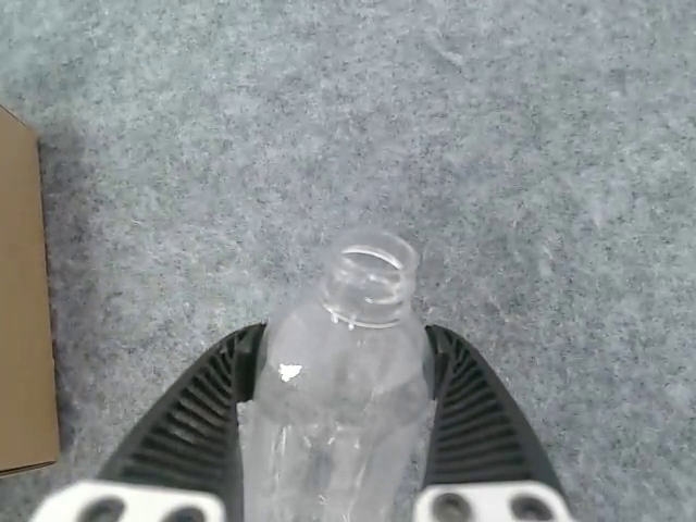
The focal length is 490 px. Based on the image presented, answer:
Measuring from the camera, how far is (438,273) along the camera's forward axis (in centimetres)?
21.5

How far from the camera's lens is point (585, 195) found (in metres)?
0.22

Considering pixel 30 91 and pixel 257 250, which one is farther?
pixel 30 91

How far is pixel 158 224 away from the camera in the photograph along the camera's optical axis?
23.0 cm

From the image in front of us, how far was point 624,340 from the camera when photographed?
0.20 m

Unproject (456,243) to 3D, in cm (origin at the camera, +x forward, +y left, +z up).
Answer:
(21.9, -4.3, 0.8)

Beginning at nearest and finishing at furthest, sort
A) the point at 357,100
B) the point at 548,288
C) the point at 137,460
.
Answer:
the point at 137,460 → the point at 548,288 → the point at 357,100

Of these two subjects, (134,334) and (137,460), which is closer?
(137,460)

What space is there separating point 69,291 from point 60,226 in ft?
0.11

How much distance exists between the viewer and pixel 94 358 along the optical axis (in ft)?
0.70

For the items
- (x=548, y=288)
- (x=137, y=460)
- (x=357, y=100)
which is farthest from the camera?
(x=357, y=100)

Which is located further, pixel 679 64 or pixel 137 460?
pixel 679 64

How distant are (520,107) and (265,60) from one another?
5.15 inches

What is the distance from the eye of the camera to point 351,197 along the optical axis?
22.8cm

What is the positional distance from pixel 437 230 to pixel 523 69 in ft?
0.31

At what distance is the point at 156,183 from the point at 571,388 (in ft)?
0.68

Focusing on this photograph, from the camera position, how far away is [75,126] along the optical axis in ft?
0.82

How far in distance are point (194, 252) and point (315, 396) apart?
120mm

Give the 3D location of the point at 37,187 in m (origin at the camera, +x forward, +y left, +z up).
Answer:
(0.235, 0.154, 0.035)

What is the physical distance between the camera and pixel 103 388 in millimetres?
209

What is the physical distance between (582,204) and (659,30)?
4.18 inches

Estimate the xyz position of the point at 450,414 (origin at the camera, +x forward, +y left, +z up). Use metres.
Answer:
(0.100, -0.019, -0.031)

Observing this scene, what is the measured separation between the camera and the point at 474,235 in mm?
219
